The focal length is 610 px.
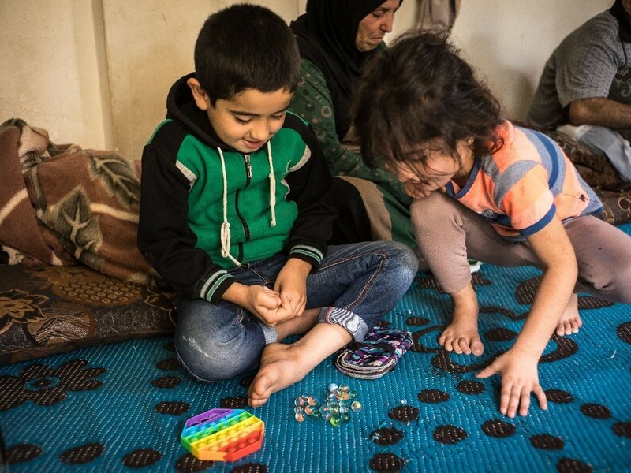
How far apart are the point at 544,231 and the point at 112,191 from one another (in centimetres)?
103

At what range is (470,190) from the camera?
3.88ft

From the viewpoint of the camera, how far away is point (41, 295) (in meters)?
1.35

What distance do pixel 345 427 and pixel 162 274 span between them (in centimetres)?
46

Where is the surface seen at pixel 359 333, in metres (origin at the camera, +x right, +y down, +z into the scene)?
(0.09, 0.20, 1.23)

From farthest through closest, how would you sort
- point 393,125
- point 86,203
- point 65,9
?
point 65,9
point 86,203
point 393,125

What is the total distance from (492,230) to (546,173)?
0.23 metres

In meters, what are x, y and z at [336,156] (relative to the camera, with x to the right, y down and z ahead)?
(0.06, -0.22, 1.69)

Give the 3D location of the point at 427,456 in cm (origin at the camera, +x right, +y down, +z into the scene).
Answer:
(17, 34, 93)

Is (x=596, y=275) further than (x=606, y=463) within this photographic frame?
Yes

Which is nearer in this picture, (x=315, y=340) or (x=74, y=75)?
(x=315, y=340)

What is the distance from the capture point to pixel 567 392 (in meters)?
1.08

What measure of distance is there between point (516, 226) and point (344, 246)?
0.41 meters

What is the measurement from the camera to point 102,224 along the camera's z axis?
1509 millimetres

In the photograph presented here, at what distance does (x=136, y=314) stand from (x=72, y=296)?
6.2 inches

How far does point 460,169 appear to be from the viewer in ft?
3.81

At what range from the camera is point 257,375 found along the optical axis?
1084 mm

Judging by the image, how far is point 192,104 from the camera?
1229 mm

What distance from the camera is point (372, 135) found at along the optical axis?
1.09 m

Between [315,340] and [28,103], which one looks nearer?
[315,340]

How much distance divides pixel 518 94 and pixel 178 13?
1.64 metres

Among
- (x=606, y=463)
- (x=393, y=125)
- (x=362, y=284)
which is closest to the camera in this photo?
(x=606, y=463)

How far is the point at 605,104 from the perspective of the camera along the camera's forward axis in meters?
2.12
